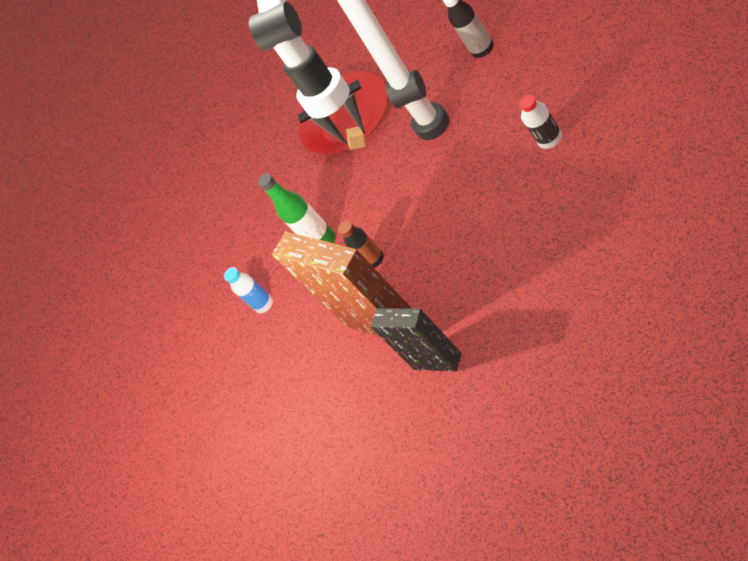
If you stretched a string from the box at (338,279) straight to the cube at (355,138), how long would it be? 0.25 metres
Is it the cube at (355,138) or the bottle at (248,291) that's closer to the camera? the cube
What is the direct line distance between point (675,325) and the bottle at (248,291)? 0.87 metres
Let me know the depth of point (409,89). 2.48 metres
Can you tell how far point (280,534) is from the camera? 2.26 metres
